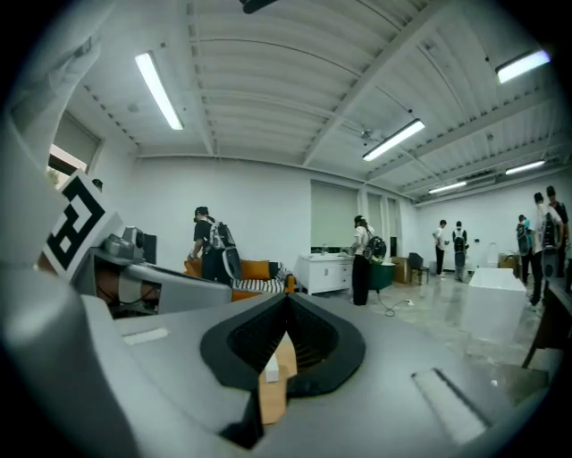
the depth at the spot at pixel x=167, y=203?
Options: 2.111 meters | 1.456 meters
2.111 meters
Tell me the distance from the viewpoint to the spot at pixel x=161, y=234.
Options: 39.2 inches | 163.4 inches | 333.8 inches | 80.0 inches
80.0 inches
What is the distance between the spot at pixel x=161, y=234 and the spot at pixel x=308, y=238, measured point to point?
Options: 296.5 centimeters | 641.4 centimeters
296.5 centimeters
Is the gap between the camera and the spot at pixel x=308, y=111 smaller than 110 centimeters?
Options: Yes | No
No
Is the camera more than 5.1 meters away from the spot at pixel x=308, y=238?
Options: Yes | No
No
